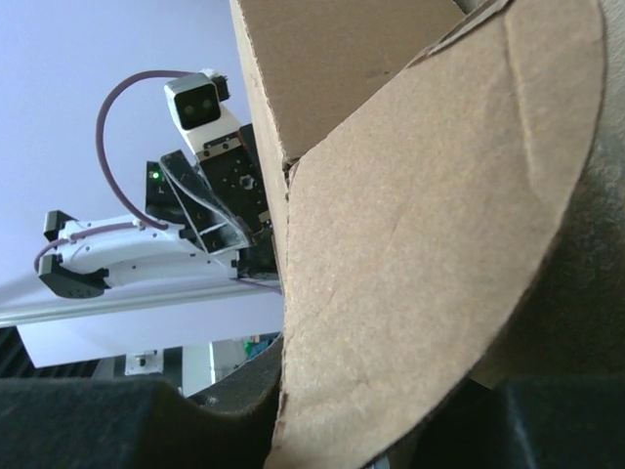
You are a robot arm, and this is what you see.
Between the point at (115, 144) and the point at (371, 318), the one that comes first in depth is the point at (371, 318).
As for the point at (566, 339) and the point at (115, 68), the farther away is the point at (115, 68).
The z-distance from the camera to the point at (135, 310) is 1260 millimetres.
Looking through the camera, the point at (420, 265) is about 56 millimetres away.
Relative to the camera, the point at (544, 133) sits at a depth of 48 millimetres.
